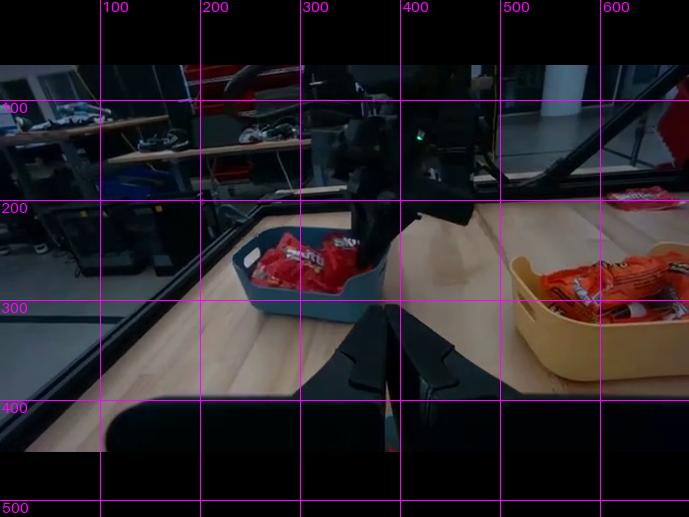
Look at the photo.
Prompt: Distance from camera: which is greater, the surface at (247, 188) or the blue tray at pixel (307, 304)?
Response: the surface at (247, 188)

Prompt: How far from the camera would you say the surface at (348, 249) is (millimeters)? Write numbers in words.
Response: three hundred fifty-three millimetres

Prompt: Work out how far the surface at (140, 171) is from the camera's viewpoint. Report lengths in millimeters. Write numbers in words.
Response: three thousand thirteen millimetres

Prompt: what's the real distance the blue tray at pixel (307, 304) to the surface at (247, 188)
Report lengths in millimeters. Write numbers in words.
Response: three thousand five hundred fifty millimetres

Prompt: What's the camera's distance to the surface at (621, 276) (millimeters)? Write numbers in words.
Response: two hundred thirty-six millimetres

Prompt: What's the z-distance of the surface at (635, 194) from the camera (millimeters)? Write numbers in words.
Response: five hundred twenty-seven millimetres

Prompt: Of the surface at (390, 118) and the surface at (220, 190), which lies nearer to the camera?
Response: the surface at (390, 118)

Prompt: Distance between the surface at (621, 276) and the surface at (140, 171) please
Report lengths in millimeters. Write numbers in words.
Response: three thousand five hundred four millimetres

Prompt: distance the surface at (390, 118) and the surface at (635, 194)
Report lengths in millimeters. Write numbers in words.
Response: four hundred sixty-one millimetres

